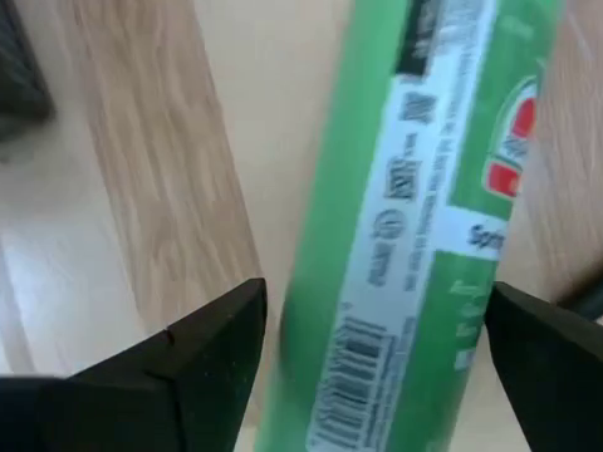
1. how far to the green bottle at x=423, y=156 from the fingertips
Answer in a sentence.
From the fingertips, the distance to the green bottle at x=423, y=156 comes to 4 cm.
